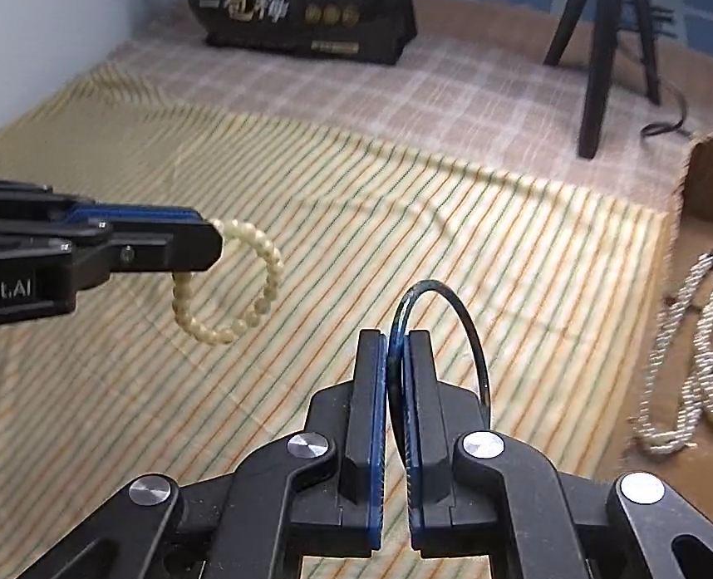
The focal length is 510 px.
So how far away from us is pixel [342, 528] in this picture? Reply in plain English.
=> Pixel [342, 528] is at a depth of 7.2 centimetres.
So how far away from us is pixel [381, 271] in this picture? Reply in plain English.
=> Pixel [381, 271] is at a depth of 30.3 centimetres.
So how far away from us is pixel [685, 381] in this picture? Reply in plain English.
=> Pixel [685, 381] is at a depth of 22.5 centimetres.
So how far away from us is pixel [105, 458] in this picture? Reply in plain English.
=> Pixel [105, 458] is at a depth of 25.6 centimetres.
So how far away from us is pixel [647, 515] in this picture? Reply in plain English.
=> Pixel [647, 515] is at a depth of 6.1 centimetres.
